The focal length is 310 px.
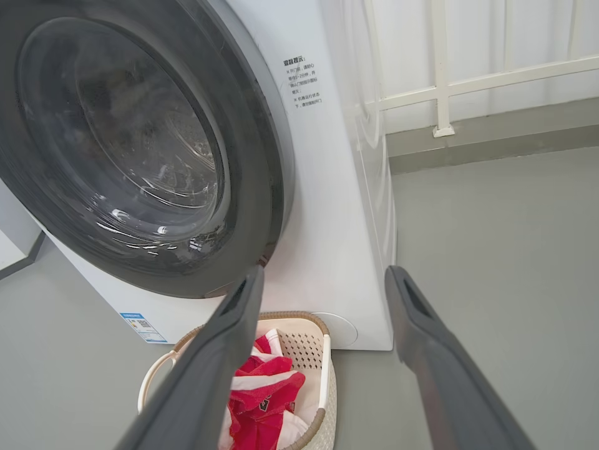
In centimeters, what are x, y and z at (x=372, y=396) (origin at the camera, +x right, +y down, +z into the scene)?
(12.5, 29.4, 49.7)

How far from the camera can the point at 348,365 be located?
1.837 ft

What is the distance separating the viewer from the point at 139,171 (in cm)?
51.2

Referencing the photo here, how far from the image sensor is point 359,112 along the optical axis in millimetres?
404

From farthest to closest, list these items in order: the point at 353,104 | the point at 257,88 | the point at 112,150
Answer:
the point at 112,150 > the point at 353,104 > the point at 257,88

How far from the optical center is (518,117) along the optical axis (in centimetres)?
111.2

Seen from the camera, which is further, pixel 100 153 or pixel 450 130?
pixel 450 130

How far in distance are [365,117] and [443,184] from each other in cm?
67.1

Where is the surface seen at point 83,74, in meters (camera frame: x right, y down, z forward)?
(-0.283, -0.197, 0.421)

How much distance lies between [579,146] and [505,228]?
51.2cm

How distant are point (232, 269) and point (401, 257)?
48.3cm

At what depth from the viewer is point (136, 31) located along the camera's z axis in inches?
12.38

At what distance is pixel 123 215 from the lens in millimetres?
531

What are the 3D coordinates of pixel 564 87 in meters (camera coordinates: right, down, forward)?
(0.967, -0.505, 1.079)

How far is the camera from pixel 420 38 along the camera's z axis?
1.08 meters

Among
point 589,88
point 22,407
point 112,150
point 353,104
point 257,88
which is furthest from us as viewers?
point 589,88

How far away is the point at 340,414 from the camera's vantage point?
488 millimetres

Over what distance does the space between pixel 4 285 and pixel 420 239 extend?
6.191 ft

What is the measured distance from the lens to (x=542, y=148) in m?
0.99

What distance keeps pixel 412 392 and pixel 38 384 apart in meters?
0.94

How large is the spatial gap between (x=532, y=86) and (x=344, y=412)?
1.30m

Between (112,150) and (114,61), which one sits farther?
(112,150)

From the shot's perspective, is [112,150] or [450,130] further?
[450,130]
